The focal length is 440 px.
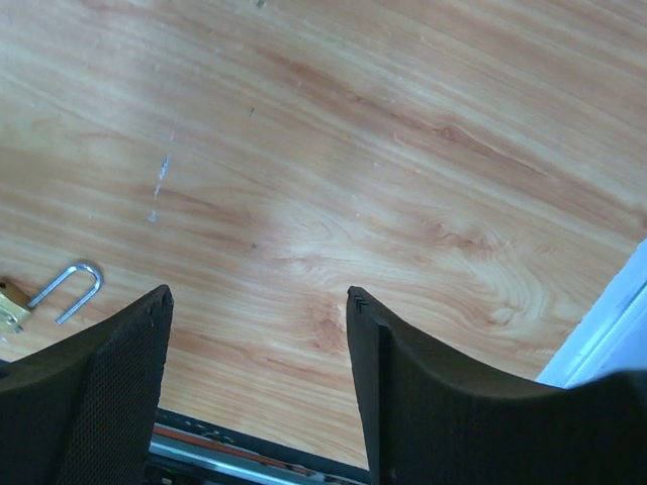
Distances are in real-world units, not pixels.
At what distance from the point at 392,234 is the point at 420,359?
7.55 inches

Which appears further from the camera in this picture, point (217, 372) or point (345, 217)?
point (217, 372)

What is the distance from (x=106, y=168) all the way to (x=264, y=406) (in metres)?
0.202

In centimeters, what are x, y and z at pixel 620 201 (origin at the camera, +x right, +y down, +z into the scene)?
(17.7, -2.5, 28.0)

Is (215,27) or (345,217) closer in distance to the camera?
(215,27)

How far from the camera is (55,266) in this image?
265 mm

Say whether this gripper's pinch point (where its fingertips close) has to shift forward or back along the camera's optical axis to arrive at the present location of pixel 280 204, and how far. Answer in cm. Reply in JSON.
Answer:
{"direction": "forward", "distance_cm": 11.4}

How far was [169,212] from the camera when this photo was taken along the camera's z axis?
258 millimetres

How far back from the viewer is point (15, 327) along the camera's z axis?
27.8 centimetres

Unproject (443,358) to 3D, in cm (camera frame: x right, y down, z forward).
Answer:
(2.3, 2.3, 8.9)

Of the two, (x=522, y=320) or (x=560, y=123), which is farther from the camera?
(x=522, y=320)

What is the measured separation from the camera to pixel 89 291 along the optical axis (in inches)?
10.73

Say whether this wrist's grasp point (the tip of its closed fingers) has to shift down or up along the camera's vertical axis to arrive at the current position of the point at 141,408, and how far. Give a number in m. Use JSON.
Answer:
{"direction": "down", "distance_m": 0.025}

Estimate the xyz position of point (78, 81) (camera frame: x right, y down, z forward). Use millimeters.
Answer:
(-134, -89, 224)

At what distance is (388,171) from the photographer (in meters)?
0.259

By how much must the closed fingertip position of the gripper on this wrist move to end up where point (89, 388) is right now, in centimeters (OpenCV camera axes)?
(-2.3, 0.9, -6.9)

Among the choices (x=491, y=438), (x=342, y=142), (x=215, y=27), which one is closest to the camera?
(x=491, y=438)

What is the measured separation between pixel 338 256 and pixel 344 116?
86 millimetres

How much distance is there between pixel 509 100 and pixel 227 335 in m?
0.225

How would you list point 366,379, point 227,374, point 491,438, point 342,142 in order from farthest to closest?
point 227,374, point 342,142, point 366,379, point 491,438

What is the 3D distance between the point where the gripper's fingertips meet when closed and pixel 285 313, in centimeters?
14.7

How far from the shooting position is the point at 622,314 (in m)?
0.312

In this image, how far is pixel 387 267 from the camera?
11.20 inches

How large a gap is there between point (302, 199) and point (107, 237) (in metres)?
0.125

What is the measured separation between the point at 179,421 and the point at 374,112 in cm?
26.3

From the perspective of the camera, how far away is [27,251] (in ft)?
0.850

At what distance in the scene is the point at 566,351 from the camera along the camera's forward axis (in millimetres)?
321
